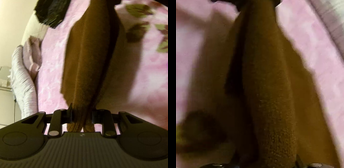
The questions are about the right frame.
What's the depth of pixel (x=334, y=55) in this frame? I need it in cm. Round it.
It's 64 cm away.
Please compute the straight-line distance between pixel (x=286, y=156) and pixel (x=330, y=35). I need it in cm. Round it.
That's roughly 67 cm.
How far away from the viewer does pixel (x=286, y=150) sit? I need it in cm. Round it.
10 cm.
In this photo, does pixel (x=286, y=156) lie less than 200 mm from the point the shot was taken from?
yes
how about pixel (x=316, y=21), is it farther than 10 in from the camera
yes
